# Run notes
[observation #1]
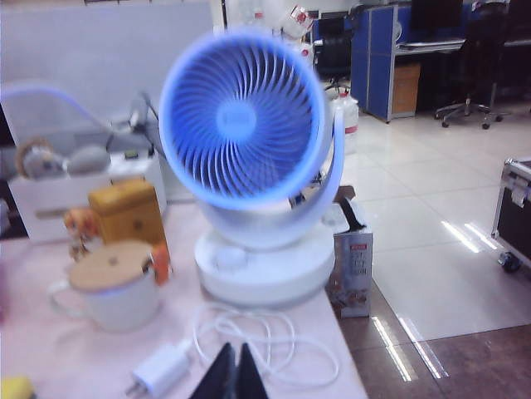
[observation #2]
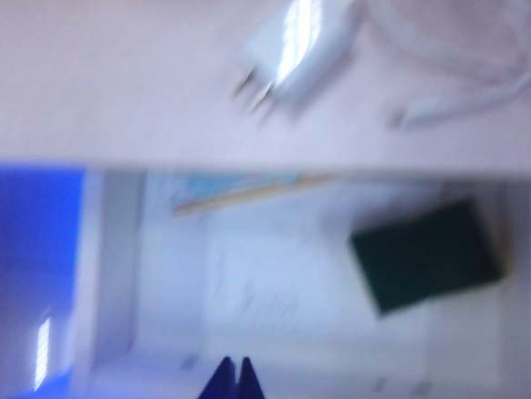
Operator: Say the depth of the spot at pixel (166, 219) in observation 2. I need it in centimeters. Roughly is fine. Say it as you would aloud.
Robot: forty centimetres
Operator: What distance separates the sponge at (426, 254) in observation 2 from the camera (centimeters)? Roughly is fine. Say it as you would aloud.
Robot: thirty-four centimetres
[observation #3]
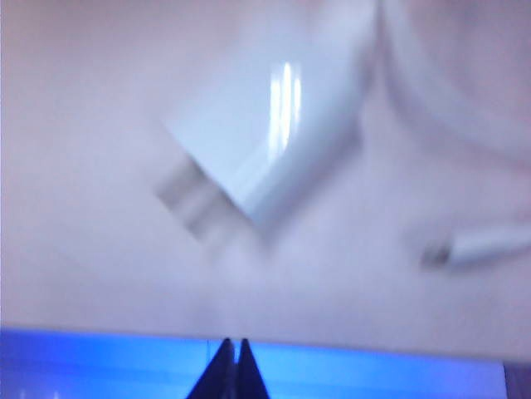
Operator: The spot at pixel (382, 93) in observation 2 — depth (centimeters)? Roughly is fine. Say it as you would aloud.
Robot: twenty-one centimetres
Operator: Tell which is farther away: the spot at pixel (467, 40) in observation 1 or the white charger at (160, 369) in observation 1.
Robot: the spot at pixel (467, 40) in observation 1
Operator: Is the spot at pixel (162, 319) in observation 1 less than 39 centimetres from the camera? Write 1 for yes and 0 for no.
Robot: 0
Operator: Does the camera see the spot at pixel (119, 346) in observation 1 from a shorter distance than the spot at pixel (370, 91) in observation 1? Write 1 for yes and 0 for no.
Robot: 1
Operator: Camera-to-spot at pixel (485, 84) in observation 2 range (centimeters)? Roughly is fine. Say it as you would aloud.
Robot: twenty centimetres
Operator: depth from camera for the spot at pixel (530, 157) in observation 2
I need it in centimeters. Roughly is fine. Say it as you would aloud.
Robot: nineteen centimetres
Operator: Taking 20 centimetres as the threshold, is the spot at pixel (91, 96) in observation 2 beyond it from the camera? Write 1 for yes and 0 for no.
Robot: 1
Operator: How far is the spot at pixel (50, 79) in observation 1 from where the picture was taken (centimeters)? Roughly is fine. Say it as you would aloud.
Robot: eighty-one centimetres
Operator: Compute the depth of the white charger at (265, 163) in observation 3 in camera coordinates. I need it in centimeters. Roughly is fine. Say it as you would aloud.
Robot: ten centimetres
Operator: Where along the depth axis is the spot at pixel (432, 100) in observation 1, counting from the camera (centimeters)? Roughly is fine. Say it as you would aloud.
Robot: four hundred eighty-one centimetres
